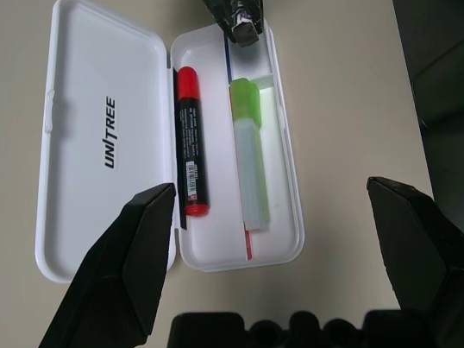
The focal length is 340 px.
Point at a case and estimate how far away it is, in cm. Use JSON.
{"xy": [109, 144], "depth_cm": 23.3}
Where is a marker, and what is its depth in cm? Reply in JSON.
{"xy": [197, 202], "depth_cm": 24.4}
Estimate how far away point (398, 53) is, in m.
0.247
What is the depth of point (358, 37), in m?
0.258
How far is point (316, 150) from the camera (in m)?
0.246
